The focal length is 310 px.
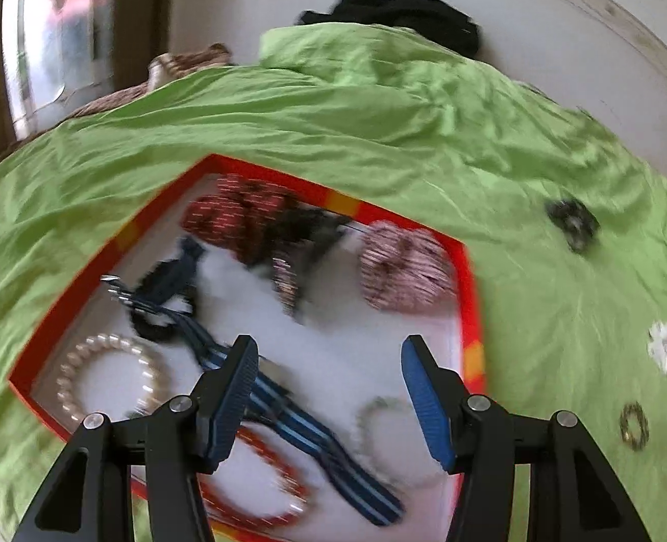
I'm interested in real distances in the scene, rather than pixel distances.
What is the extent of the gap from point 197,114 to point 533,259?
0.497 meters

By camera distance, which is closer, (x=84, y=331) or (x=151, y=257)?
(x=84, y=331)

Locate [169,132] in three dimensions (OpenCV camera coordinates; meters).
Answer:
(-0.220, -0.184, 0.348)

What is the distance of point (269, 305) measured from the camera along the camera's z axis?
0.675ft

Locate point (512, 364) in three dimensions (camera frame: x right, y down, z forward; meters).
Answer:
(0.148, 0.079, 0.222)

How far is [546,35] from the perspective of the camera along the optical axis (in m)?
0.478

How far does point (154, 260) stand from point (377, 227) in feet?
0.594

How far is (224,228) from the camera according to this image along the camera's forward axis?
20.8 centimetres

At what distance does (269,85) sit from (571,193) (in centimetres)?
56.1

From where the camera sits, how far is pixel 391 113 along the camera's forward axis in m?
0.445

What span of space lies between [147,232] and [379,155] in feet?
1.036

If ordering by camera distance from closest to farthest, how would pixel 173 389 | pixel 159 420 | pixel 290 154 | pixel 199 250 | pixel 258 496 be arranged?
pixel 159 420
pixel 258 496
pixel 173 389
pixel 199 250
pixel 290 154

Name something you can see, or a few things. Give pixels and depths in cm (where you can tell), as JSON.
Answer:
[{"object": "green bedsheet", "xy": [282, 134], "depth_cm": 38.2}, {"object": "checked scrunchie", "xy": [405, 267], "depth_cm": 23.4}, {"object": "pearl bracelet", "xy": [109, 379]}, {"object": "black hair clip", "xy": [308, 236], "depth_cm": 21.3}, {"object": "red bead bracelet", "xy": [277, 491]}, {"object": "red-rimmed tray", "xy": [471, 323], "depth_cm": 21.8}]

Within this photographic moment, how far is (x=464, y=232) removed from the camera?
331mm

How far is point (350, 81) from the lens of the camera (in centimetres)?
48.9

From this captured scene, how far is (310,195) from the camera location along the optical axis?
11.04 inches

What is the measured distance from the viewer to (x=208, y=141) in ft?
1.129

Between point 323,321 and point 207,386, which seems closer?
point 207,386
